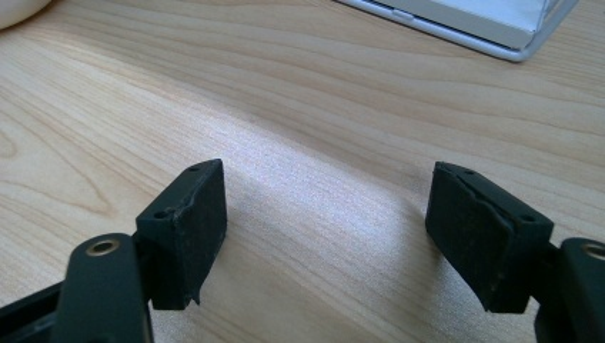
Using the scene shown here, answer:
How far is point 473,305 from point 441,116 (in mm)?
72

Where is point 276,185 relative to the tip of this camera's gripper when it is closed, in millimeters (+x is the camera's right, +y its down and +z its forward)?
(-18, -2, 0)

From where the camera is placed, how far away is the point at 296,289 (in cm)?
9.5

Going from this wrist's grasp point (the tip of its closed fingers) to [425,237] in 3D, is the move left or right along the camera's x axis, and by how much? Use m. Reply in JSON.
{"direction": "right", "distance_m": 0.033}

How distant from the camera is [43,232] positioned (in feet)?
0.338

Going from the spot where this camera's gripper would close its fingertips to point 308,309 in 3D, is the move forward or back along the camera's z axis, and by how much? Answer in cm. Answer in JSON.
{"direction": "back", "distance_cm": 2.0}

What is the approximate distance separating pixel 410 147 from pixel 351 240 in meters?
0.044

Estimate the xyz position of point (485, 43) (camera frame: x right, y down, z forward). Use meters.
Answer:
(0.084, -0.058, 0.141)

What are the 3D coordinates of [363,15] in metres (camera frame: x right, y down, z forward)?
(0.031, -0.080, 0.158)

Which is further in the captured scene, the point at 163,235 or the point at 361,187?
the point at 361,187

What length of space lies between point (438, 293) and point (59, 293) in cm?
9.7

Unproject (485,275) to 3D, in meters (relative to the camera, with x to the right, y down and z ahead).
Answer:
(0.039, 0.022, 0.065)

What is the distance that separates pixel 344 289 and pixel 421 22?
12.8 cm

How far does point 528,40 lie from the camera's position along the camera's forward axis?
131 millimetres

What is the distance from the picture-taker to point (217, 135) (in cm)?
12.3

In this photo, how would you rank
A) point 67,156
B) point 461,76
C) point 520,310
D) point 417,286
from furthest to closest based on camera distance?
point 461,76
point 67,156
point 417,286
point 520,310

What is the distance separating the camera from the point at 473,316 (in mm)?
92

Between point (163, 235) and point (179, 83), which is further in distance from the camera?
point (179, 83)

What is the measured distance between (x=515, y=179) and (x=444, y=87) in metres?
0.048

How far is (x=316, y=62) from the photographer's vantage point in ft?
0.466

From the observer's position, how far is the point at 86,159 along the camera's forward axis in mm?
117

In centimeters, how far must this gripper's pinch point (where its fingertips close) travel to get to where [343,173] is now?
0.9

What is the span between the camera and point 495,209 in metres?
0.064

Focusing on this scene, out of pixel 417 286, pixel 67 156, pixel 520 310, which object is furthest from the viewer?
pixel 67 156

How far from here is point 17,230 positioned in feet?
0.339

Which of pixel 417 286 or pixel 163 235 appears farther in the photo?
pixel 417 286
